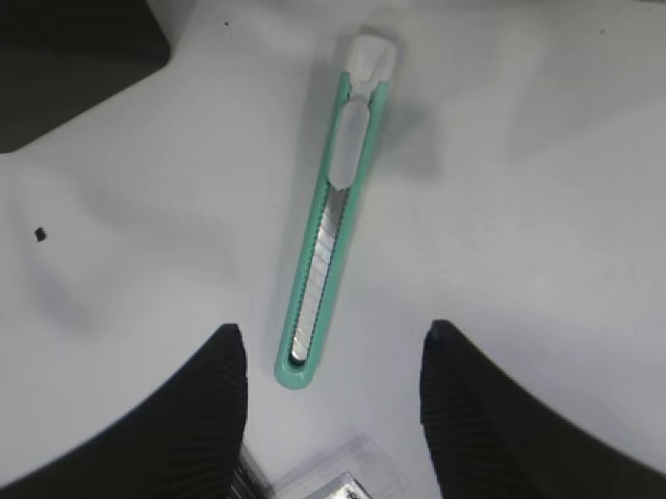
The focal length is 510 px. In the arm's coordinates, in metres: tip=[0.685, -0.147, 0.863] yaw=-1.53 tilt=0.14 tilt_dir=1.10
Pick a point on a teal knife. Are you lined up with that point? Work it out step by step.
Teal knife: pixel (331, 218)
Going straight down, the gripper lands at: (347, 240)
Offset right in the picture ≈ -0.006 m
Offset up in the picture ≈ 0.008 m
Picture right, in the arm's axes = (cos(yaw), sin(yaw)) = (cos(-1.53), sin(-1.53)) = (0.041, -0.999)
Picture up, in the arm's axes = (-sin(yaw), cos(yaw)) = (0.999, 0.041)
Move = offset right · picture right + offset up · picture up = -0.006 · (0.041, -0.999) + 0.008 · (0.999, 0.041) = (0.008, 0.006) m
Target = tip + move = (0.685, -0.147) + (0.008, 0.006) = (0.693, -0.141) m
Distance to move = √(0.008² + 0.006²) = 0.010 m
Lined up (within 0.02 m)? 0.010 < 0.02, so yes
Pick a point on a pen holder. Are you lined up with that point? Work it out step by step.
Pen holder: pixel (74, 61)
Going straight down, the gripper lands at: (347, 240)
Offset right in the picture ≈ -0.069 m
Offset up in the picture ≈ 0.061 m
Picture right, in the arm's axes = (cos(yaw), sin(yaw)) = (cos(-1.53), sin(-1.53)) = (0.041, -0.999)
Picture up, in the arm's axes = (-sin(yaw), cos(yaw)) = (0.999, 0.041)
Move = offset right · picture right + offset up · picture up = -0.069 · (0.041, -0.999) + 0.061 · (0.999, 0.041) = (0.058, 0.071) m
Target = tip + move = (0.685, -0.147) + (0.058, 0.071) = (0.743, -0.076) m
Distance to move = √(0.058² + 0.071²) = 0.092 m
Lined up (within 0.02 m)? 0.092 ≥ 0.02, so no
